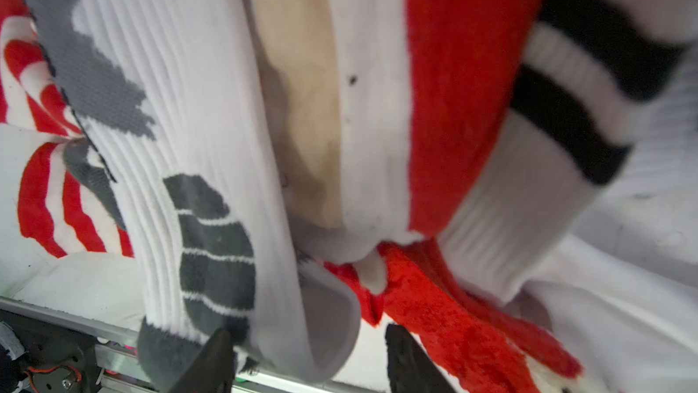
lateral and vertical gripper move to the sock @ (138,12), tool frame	left by 5 cm, up by 9 cm
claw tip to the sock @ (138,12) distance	10 cm
